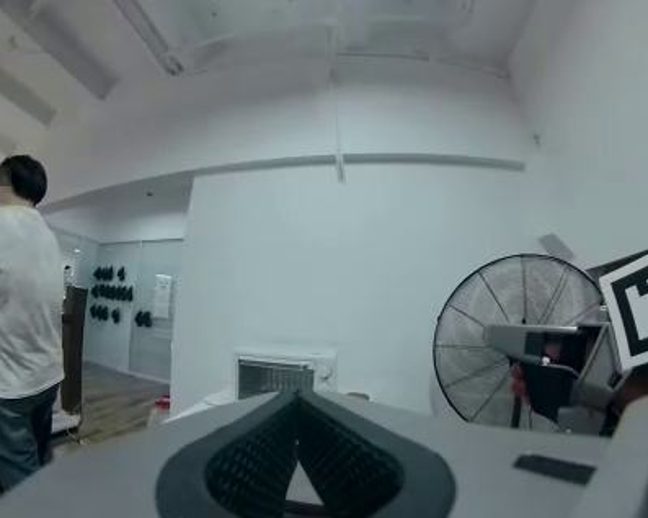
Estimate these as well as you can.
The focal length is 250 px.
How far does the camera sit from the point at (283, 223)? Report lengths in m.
1.41 meters.

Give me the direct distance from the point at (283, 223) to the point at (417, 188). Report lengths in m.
0.81 meters.

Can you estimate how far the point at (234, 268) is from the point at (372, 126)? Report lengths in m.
1.23 meters.

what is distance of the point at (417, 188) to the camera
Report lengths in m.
1.41 meters.

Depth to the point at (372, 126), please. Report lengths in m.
1.46 meters.

